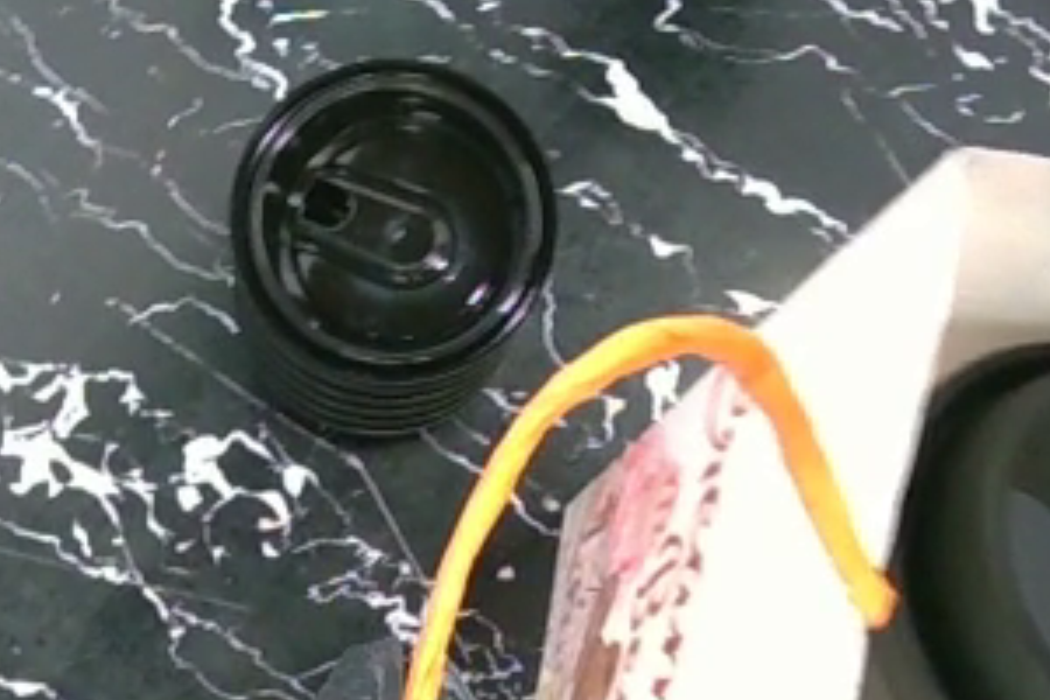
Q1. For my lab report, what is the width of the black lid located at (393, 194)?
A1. 3.4 inches

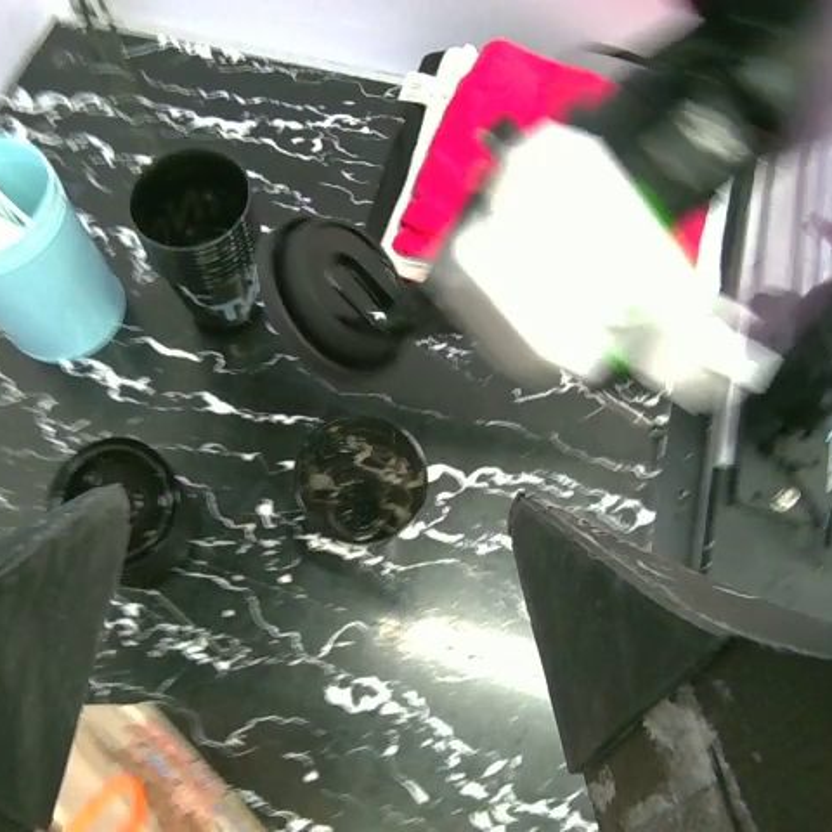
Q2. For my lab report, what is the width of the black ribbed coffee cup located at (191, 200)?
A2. 3.2 inches

